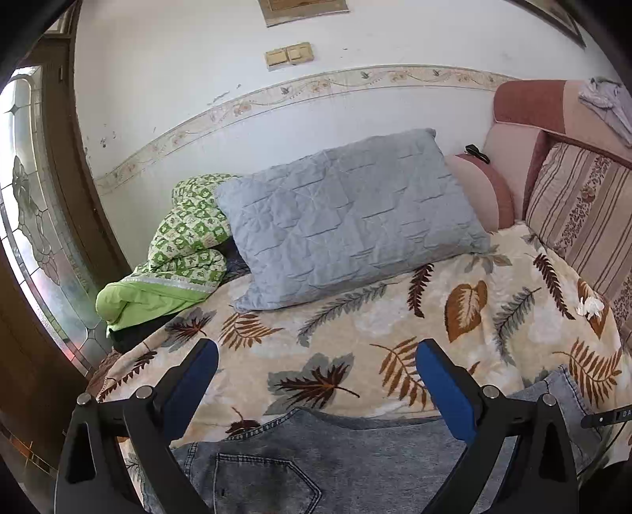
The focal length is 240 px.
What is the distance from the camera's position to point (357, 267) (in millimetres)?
521

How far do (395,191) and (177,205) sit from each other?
67.2 cm

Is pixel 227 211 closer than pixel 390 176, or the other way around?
pixel 390 176

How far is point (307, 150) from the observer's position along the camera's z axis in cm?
82.5

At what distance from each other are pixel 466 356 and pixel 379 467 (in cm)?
22.8

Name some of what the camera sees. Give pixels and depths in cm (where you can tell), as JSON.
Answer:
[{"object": "stained-glass door", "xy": [28, 221]}, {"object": "striped cushion", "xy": [581, 221]}, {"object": "grey quilted pillow", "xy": [348, 225], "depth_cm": 54.0}, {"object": "green folded quilt", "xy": [185, 253], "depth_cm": 61.4}]

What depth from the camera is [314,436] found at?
26.8cm

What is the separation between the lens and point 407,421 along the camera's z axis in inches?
10.35

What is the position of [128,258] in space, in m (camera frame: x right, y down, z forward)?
(-0.963, -0.072, 0.985)

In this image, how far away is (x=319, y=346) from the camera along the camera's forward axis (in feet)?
1.438

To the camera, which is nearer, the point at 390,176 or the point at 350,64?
the point at 390,176

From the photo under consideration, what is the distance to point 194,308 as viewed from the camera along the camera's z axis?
604 millimetres

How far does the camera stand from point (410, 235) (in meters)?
0.513

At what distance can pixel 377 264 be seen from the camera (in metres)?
0.521

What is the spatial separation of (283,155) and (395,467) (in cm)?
94.5

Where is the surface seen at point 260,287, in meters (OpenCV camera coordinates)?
(-0.131, 0.037, 0.576)

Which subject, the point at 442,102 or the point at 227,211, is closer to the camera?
the point at 227,211

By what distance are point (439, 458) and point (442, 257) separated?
464mm
